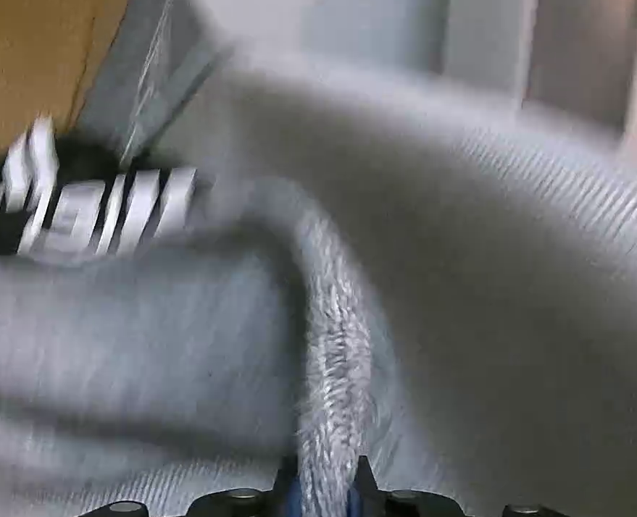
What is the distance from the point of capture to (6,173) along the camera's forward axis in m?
0.451

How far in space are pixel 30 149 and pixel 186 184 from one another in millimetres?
205

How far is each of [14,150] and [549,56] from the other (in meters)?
0.567

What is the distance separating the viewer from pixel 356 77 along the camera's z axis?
31.9 cm

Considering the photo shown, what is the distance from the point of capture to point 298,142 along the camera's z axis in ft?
1.063

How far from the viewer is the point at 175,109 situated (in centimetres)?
54.2

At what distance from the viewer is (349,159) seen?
0.886 ft

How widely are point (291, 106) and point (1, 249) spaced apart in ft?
0.695

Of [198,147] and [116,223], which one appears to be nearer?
[116,223]

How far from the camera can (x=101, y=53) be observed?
53.5 cm

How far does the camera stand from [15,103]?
19.63 inches

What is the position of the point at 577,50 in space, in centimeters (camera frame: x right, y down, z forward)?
(28.5, -24.4, 53.2)

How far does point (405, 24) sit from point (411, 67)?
74 mm

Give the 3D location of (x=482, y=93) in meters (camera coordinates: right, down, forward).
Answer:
(0.194, -0.202, 0.615)

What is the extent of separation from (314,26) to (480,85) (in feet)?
0.974

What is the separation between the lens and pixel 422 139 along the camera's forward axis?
8.77 inches

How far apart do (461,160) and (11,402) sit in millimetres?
216

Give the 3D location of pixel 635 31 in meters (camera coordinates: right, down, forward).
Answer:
(0.352, -0.271, 0.502)

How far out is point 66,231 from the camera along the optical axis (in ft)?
1.163
